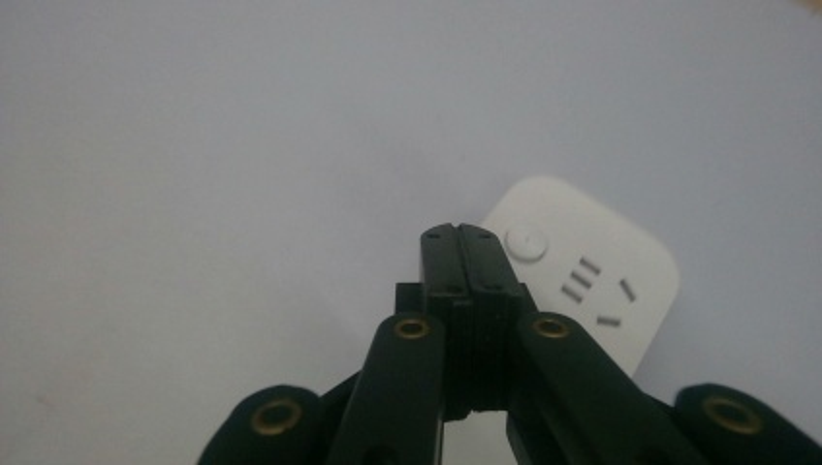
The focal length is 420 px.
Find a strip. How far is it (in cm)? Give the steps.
Location: (603, 291)
Edge pixels: (501, 200), (662, 321)
Apparent span = sqrt((662 - 501)^2 + (321 - 200)^2) = 201 px
Real span ≈ 6.5 cm
Distance from the camera = focal length * real span / apparent span = 420 * 6.5 / 201 = 13.6 cm
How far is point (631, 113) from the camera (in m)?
0.212
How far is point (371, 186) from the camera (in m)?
0.190
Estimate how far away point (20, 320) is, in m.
0.161
